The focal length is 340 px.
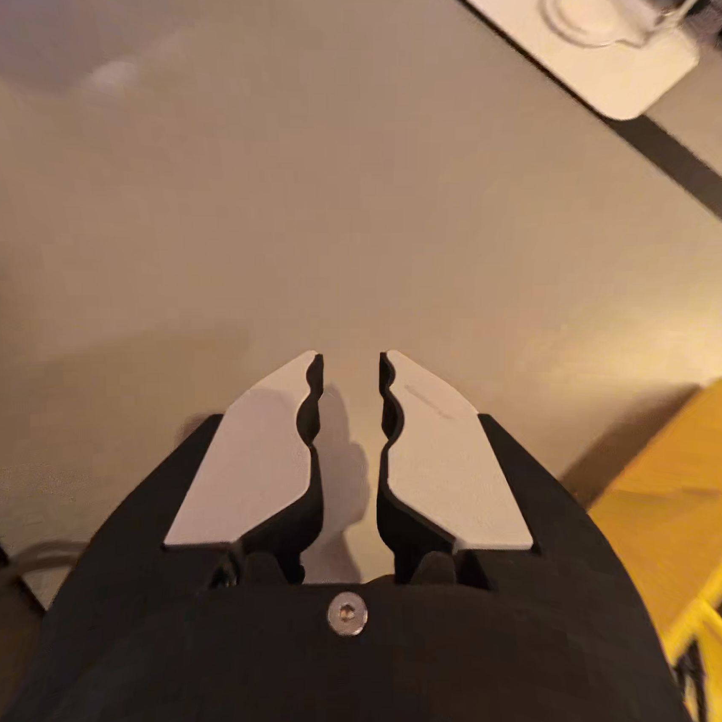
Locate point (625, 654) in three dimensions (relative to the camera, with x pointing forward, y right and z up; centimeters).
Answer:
(4.7, 3.8, -4.2)

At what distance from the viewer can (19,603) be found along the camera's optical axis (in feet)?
0.582

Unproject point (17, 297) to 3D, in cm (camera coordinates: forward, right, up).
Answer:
(22.8, -23.0, 4.2)

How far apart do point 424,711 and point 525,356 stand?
0.254 metres

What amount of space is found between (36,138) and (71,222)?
0.261 feet

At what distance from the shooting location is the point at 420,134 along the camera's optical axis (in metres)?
0.311

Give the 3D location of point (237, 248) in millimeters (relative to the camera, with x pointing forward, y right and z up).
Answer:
(258, -92, 83)

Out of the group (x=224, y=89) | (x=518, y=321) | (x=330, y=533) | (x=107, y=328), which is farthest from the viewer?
(x=224, y=89)

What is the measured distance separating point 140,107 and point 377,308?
0.832ft

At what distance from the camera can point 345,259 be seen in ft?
0.874

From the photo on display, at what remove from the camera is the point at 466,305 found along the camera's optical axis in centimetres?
26.7

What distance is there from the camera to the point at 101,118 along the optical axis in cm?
27.6

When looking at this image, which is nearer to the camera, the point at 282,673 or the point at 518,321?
the point at 282,673

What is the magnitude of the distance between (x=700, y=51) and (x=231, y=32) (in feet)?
1.580

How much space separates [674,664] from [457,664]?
0.277m

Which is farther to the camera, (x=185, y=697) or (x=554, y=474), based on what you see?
(x=554, y=474)

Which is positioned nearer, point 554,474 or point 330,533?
point 330,533

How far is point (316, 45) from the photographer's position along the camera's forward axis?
325 millimetres

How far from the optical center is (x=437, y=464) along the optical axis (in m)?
0.078

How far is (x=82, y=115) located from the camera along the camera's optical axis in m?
0.274

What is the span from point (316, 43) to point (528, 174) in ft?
0.743

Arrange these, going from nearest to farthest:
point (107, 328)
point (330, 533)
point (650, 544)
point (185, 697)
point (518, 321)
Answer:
1. point (185, 697)
2. point (650, 544)
3. point (330, 533)
4. point (107, 328)
5. point (518, 321)

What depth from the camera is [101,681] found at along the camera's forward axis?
41 millimetres
